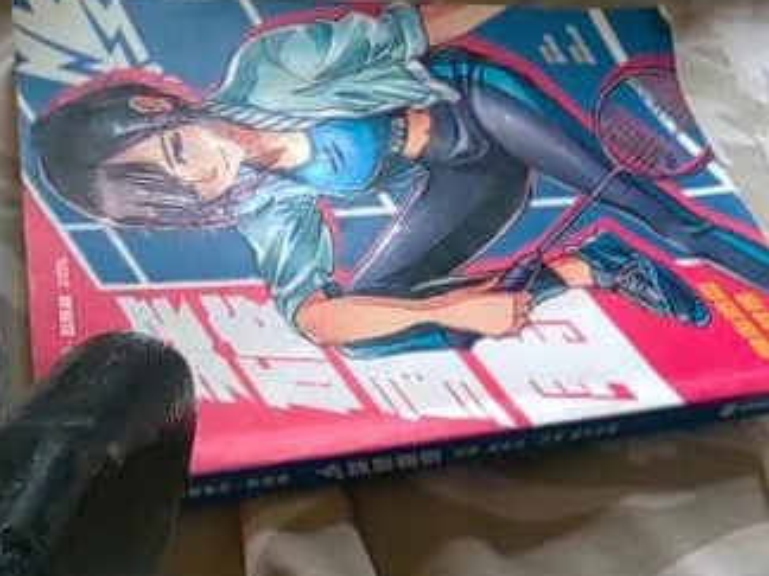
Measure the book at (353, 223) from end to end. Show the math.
Physical span: about 20.0 cm
Edge pixels: (28, 242), (741, 201)
Span in pixels = sqrt((741 - 28)^2 + (242 - 201)^2) = 714 px
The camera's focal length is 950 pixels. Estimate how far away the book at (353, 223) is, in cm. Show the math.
Depth = focal length * physical span / span in pixels = 950 * 20.0 / 714 = 26.6 cm
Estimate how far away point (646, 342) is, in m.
0.251
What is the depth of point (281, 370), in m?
0.220
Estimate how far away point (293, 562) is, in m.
0.212
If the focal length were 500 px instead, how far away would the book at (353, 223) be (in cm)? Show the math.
Depth = focal length * physical span / span in pixels = 500 * 20.0 / 714 = 14.0 cm
